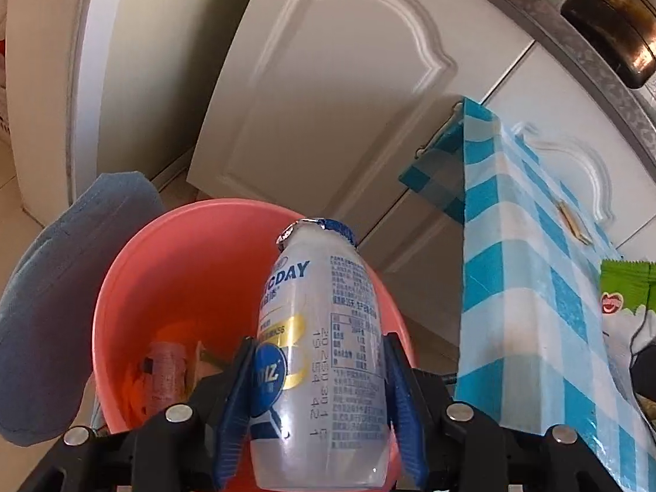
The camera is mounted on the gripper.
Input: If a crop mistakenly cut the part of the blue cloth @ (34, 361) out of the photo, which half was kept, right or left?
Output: right
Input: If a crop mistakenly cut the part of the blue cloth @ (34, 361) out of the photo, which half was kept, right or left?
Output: right
